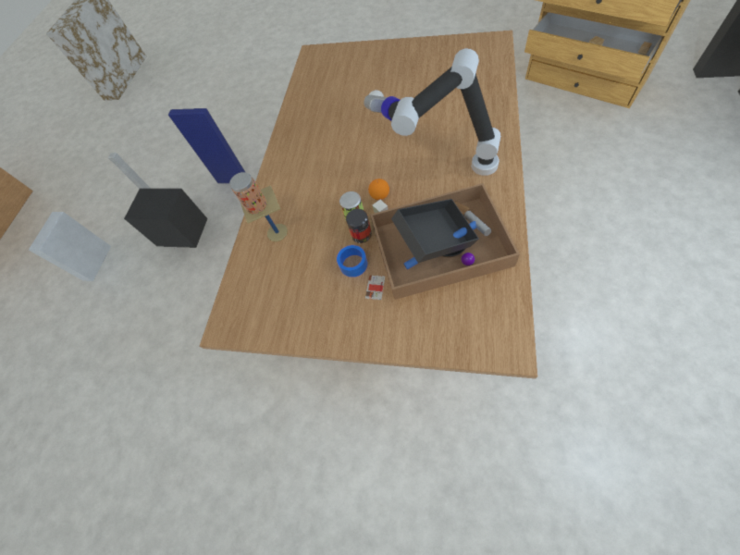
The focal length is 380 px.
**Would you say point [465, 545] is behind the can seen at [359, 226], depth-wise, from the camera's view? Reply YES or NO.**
YES

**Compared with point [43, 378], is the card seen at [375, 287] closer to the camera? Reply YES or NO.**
YES

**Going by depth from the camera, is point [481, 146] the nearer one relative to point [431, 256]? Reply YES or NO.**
NO

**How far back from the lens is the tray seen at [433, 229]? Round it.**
1.2 m

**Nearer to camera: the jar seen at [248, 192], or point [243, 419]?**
the jar seen at [248, 192]

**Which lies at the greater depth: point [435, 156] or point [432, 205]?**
point [435, 156]

